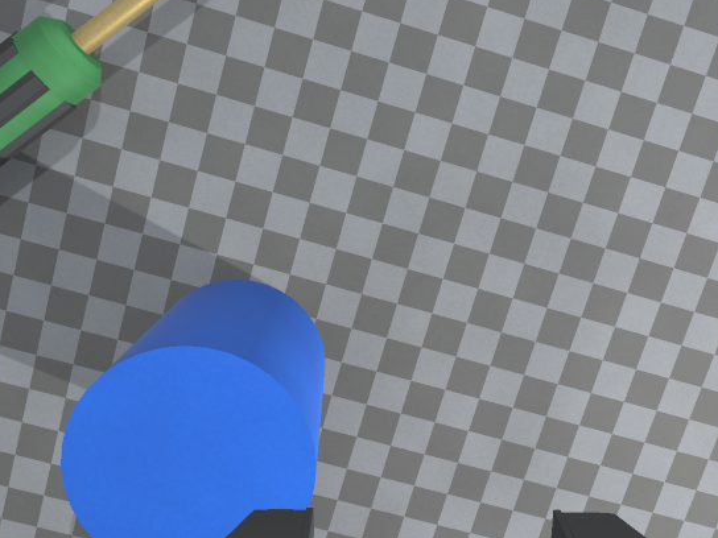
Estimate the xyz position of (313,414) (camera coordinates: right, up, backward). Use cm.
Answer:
(-0.9, -2.9, -13.5)

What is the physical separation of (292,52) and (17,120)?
65 mm

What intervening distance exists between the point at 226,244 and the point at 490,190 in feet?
0.230

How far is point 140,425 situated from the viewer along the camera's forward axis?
0.125 metres

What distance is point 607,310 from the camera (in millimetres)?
184

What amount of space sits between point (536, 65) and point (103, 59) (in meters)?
0.108

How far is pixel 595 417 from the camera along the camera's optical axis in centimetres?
18.9

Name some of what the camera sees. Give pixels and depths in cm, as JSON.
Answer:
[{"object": "cylinder", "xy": [198, 427], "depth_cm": 12.5}, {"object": "screwdriver", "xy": [40, 78], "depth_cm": 15.1}]

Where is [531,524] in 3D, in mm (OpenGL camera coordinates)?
(49, -73, -195)

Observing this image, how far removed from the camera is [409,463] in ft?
0.626

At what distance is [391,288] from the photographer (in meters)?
0.181

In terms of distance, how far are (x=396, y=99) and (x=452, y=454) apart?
3.85 inches

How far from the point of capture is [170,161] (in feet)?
0.571

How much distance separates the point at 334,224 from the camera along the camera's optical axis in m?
0.178

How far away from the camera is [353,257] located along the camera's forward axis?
0.590 ft
